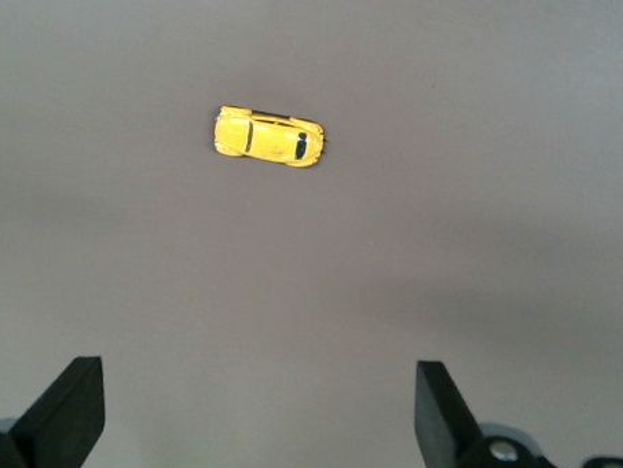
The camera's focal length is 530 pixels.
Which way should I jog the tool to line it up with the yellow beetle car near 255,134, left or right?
left
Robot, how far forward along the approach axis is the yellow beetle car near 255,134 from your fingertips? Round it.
approx. 0.34 m
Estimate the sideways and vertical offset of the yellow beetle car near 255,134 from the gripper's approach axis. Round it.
left 0.03 m and up 0.06 m
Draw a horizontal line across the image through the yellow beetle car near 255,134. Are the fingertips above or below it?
below
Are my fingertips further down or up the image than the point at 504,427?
up
